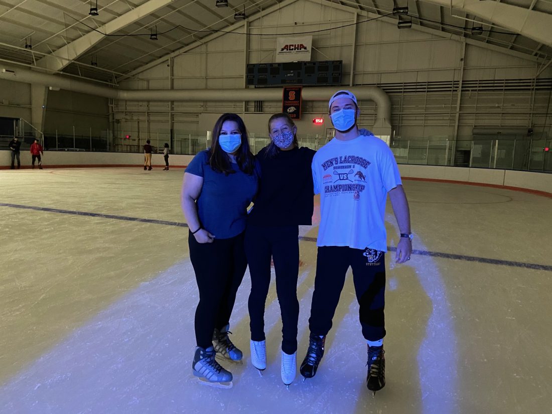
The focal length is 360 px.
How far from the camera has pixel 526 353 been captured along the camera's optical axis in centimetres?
197

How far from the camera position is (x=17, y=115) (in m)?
18.5

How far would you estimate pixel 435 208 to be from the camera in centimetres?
707

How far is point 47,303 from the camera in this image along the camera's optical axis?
7.98 ft

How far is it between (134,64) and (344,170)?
2386cm

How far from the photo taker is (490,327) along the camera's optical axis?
2262 mm

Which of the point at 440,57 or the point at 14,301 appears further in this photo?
the point at 440,57

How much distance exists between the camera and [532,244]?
171 inches

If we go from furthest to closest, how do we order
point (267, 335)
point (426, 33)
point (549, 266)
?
1. point (426, 33)
2. point (549, 266)
3. point (267, 335)

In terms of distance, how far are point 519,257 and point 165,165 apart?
1649 centimetres

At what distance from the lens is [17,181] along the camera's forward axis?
968cm

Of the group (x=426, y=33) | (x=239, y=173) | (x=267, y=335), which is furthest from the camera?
(x=426, y=33)

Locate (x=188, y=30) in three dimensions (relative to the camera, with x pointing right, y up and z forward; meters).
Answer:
(-4.86, 9.82, 19.88)

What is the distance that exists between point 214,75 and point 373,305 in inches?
856

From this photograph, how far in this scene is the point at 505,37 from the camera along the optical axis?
1525cm

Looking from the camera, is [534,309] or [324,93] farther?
[324,93]

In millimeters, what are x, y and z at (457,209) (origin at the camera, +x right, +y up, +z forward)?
(3551, -49, 6977)

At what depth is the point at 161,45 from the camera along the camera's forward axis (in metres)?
20.6

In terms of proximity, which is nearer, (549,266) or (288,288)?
(288,288)

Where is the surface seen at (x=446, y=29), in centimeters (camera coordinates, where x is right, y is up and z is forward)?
(809, 841, 1688)

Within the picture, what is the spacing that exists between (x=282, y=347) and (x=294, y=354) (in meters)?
0.06

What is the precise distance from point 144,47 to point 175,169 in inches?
329

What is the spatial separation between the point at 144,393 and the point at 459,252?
3513 mm
